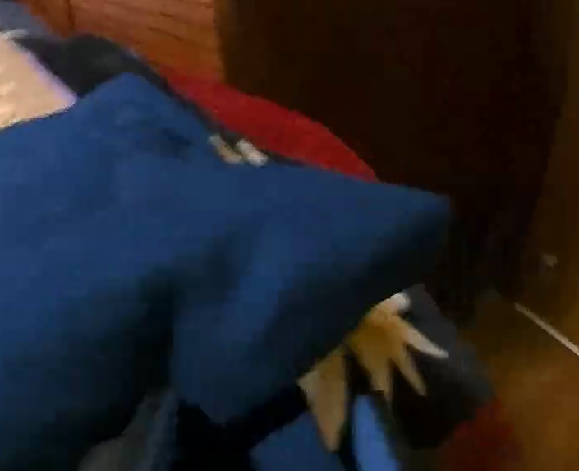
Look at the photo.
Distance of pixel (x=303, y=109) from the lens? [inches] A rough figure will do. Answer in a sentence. The distance between the lens and pixel (x=303, y=109) is 20in.
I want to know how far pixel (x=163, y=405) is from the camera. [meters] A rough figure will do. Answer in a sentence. The distance between the lens and pixel (x=163, y=405) is 0.10m.
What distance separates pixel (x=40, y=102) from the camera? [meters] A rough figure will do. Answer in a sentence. Along the camera's viewing axis, pixel (x=40, y=102) is 0.45m out.
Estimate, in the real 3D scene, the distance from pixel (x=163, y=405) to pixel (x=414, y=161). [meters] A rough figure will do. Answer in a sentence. The Euclidean distance from pixel (x=163, y=405) to pixel (x=414, y=161) measures 0.61m.
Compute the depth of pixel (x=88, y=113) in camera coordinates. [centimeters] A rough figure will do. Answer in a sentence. The camera is separated from pixel (x=88, y=113) by 29cm.
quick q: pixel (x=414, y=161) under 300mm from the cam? No.
